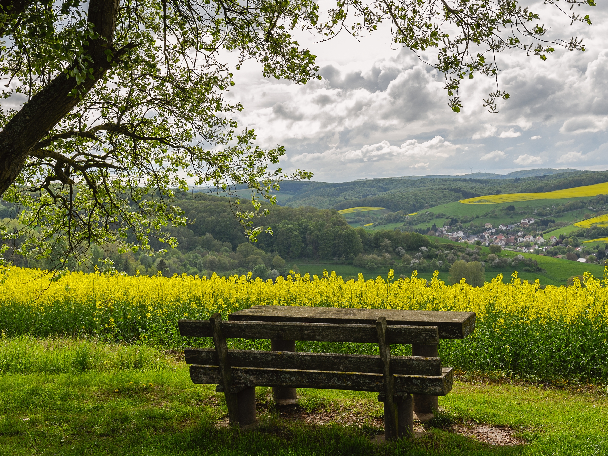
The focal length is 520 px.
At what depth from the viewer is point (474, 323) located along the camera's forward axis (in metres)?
5.33

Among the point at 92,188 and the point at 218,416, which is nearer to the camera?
the point at 218,416

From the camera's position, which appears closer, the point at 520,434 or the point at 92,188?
the point at 520,434

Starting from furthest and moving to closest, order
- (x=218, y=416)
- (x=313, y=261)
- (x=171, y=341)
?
(x=313, y=261), (x=171, y=341), (x=218, y=416)

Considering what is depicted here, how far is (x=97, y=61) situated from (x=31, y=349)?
534 cm

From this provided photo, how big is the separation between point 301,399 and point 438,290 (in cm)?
591

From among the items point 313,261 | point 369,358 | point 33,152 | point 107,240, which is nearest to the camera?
point 369,358

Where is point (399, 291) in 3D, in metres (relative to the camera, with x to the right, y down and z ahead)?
(2.18, 1.44, 11.60)

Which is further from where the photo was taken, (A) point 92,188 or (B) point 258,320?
(A) point 92,188

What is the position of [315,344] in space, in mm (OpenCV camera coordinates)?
(241, 2329, 10360)

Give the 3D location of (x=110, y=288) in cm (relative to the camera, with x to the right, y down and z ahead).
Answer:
(-492, 155, 1363)

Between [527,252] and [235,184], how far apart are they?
6491 centimetres

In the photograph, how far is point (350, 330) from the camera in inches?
186

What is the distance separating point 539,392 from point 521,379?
0.73m

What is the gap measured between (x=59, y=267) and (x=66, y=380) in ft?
7.65

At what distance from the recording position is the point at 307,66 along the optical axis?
7918 millimetres

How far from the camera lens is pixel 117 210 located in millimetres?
9202

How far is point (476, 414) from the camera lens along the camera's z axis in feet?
19.3

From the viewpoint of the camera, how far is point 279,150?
8221 millimetres

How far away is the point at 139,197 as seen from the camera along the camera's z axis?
9396 mm

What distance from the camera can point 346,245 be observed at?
4548 centimetres

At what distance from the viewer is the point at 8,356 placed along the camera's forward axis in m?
8.49

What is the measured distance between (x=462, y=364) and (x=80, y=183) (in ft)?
25.1
